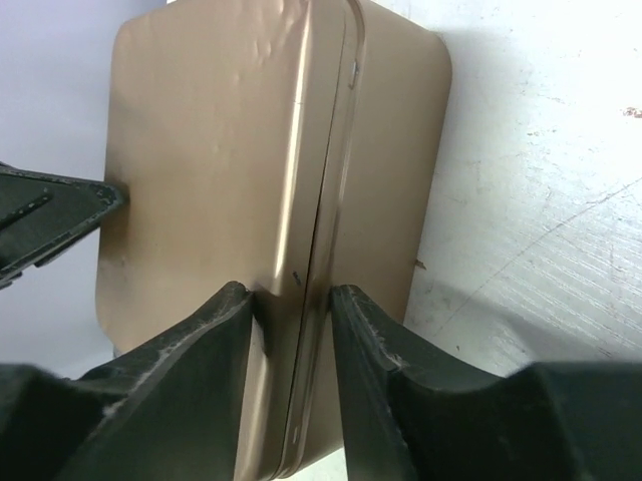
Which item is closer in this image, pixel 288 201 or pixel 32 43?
pixel 288 201

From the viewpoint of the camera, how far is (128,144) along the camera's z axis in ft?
0.75

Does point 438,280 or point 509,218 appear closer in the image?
point 509,218

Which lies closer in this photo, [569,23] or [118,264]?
[569,23]

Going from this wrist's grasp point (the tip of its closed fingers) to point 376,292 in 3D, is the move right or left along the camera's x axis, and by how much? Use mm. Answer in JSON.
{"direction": "right", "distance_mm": 31}

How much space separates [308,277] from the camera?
13.7 centimetres

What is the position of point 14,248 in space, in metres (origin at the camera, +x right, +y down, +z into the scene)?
(-0.152, 0.004, 0.207)

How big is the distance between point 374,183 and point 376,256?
0.090 feet

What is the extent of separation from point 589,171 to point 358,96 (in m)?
0.07

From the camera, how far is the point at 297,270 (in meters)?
0.13

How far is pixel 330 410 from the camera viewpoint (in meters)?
0.16

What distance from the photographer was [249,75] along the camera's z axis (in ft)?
0.47

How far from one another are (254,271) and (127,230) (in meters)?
0.12

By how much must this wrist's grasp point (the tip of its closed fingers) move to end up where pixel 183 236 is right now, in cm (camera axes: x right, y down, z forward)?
(-4.8, -1.9, 3.3)

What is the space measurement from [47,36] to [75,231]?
0.34 meters

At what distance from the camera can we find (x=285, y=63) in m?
0.13

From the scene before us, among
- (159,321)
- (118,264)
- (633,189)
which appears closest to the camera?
(633,189)

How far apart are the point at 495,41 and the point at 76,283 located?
1.862 feet

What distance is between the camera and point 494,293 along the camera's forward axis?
0.15m

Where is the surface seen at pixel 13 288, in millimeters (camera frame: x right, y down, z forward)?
(-378, 59, 512)

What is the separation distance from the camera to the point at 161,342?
8.9 cm

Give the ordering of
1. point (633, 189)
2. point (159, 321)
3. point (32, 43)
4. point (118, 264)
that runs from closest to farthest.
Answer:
point (633, 189) → point (159, 321) → point (118, 264) → point (32, 43)

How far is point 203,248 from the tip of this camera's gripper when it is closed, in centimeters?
4.4

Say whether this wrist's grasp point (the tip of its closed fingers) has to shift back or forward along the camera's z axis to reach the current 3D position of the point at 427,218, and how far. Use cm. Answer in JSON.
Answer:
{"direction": "forward", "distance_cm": 2.8}

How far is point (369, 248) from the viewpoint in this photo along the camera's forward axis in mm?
153

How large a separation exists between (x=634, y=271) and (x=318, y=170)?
91mm

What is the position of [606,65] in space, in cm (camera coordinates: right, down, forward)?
(8.1, -5.0, 12.6)
